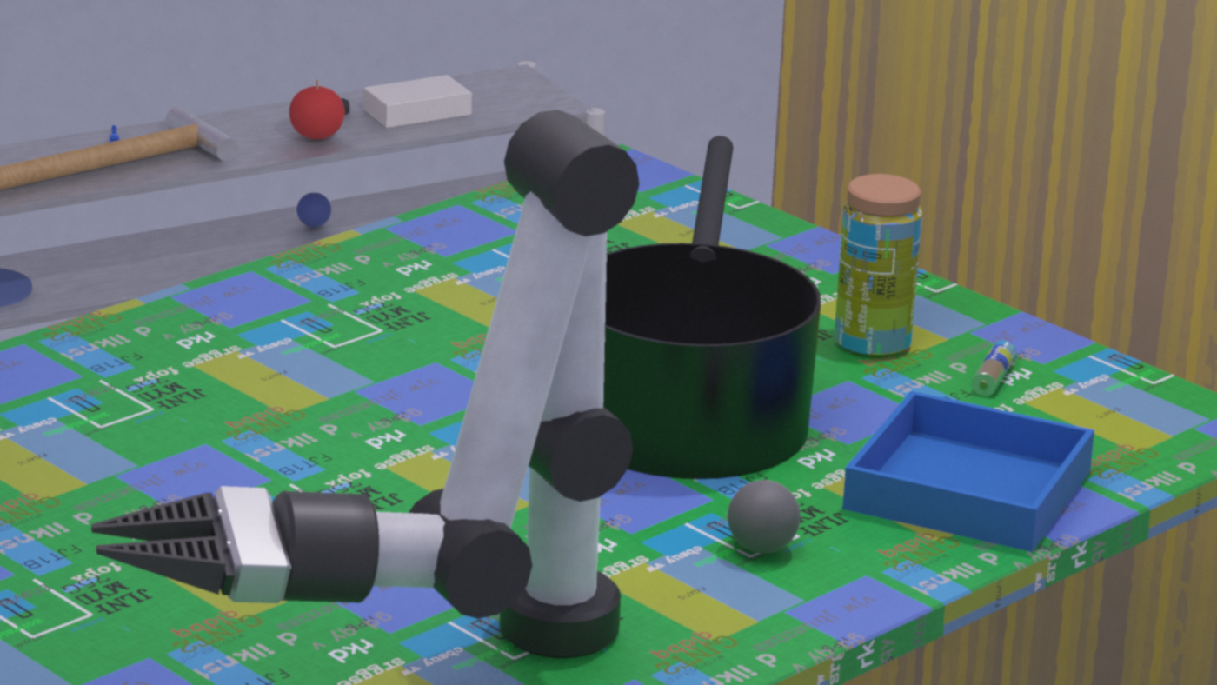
From the viewpoint of this photo, the point at 752,458 is 2.91 metres away.
Measured point to point, the ball at 763,516 and the tray at 968,470 are 0.24 metres apart.
The battery at 994,368 sits 3.06 metres from the camera.
